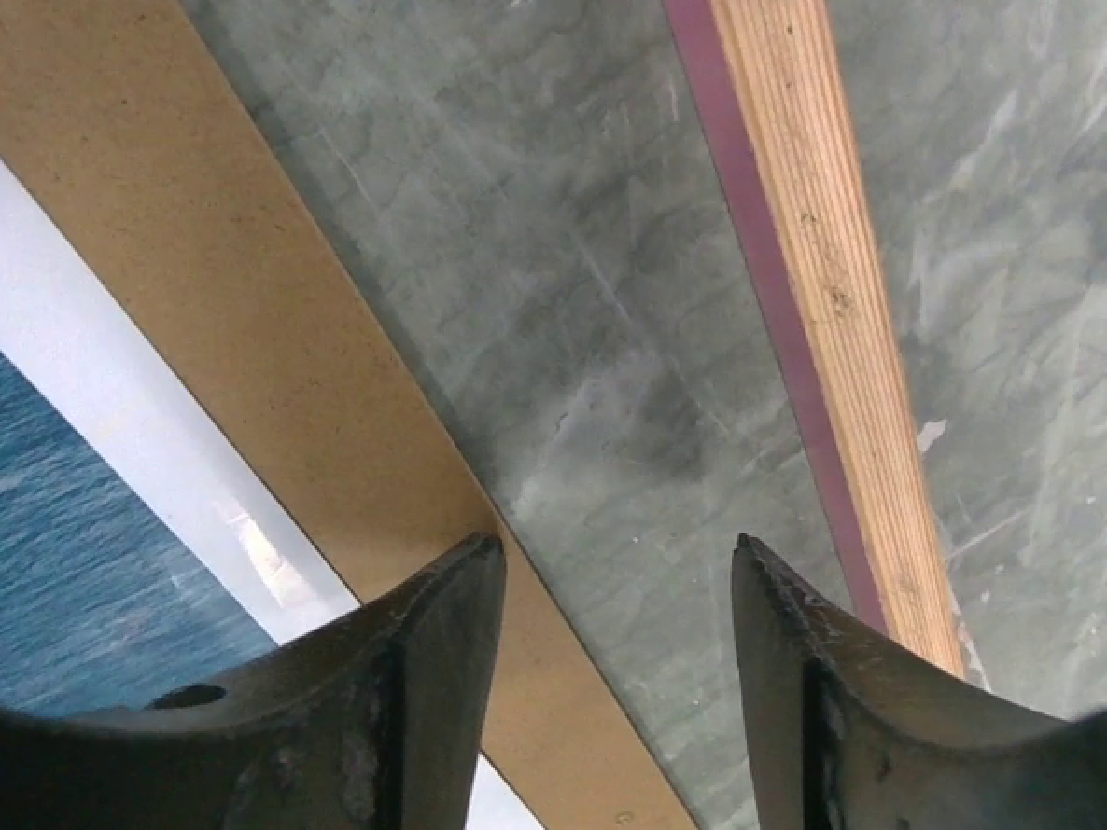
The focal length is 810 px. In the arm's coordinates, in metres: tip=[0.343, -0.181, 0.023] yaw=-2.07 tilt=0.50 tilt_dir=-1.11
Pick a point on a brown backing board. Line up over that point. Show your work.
Brown backing board: at (86, 83)
Spot straight below the gripper: (596, 509)
Error right in the image ≈ -0.066 m
Error up in the image ≈ 0.080 m
Image right, in the arm's axes = (cos(yaw), sin(yaw)) = (cos(-2.07), sin(-2.07)) = (-0.479, -0.878)
Image up, in the arm's axes = (-sin(yaw), cos(yaw)) = (0.878, -0.479)
Move = error right × image right + error up × image up = -0.066 × (-0.479, -0.878) + 0.080 × (0.878, -0.479) = (0.102, 0.020) m
Target = tip + move = (0.343, -0.181) + (0.102, 0.020) = (0.445, -0.161) m
Distance to move = √(0.102² + 0.020²) = 0.104 m
Lined up to begin with (within 0.02 m)? 0.104 ≥ 0.02, so no
